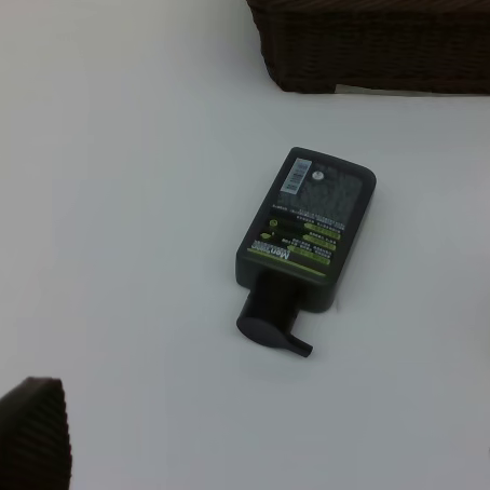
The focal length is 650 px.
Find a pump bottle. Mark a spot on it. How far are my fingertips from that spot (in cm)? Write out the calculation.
Where the fingertips would meet: at (282, 394), depth ≈ 12.4 cm
Pump bottle: at (308, 231), depth ≈ 41.5 cm
Forward = object depth − fingertip depth = 41.5 − 12.4 = 29.1 cm
Right of the fingertips ≈ 2.4 cm
Down from the fingertips ≈ -3.2 cm
Distance = √(forward² + right² + down²) = √(29.1² + 2.4² + (-3.2)²) = 29.4 cm
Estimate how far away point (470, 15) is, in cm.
45.6
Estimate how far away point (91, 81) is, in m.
0.538
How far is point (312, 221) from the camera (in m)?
0.419
